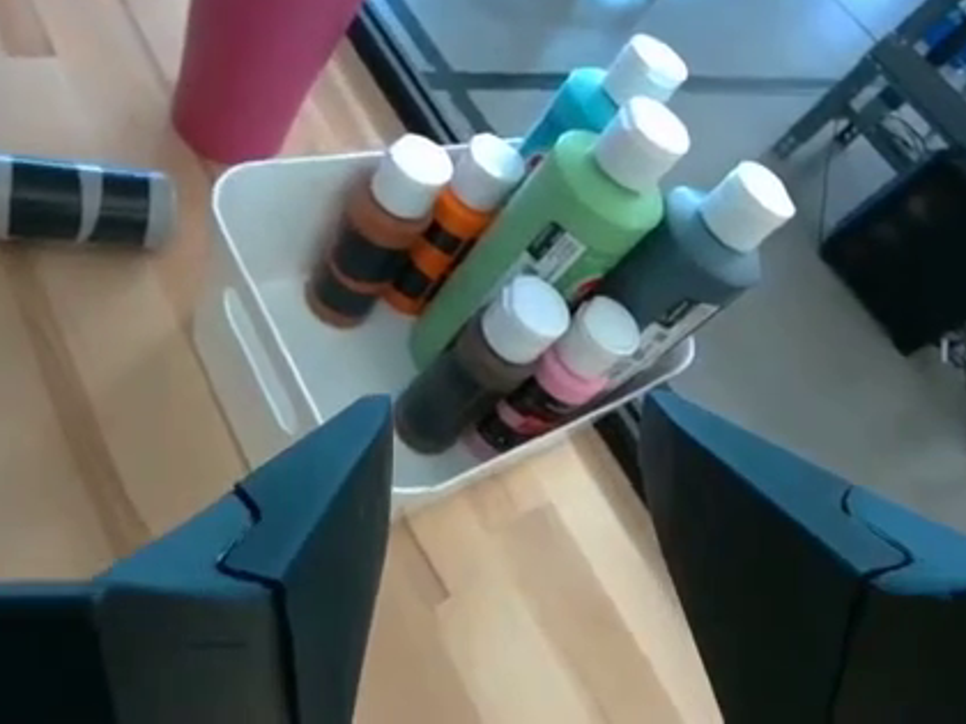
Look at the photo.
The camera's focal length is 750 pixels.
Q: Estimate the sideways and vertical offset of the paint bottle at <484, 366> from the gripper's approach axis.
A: 0.1 in to the left, then 2.7 in down
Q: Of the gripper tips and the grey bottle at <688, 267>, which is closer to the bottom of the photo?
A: the gripper tips
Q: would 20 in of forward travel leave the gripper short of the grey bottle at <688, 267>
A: no
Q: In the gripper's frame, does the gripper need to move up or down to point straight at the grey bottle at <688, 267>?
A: down
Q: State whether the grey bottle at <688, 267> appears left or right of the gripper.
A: right
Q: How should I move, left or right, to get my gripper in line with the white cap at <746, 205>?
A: right
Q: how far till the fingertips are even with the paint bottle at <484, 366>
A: 6.5 in
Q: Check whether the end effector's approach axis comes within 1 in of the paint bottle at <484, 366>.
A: no
